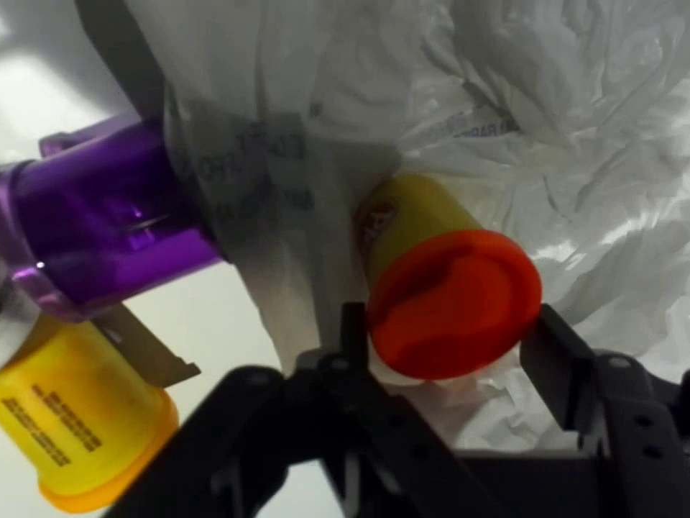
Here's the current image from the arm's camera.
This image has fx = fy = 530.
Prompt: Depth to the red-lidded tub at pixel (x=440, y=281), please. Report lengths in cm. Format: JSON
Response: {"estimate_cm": 14}

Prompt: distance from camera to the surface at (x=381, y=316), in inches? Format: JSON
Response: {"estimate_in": 6}

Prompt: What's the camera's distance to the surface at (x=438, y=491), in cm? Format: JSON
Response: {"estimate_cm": 8}

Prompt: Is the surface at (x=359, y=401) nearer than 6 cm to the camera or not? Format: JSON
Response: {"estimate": false}

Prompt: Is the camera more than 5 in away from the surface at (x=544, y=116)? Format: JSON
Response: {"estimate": true}

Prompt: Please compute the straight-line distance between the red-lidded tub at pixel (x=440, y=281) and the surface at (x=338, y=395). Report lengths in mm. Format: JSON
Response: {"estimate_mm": 48}

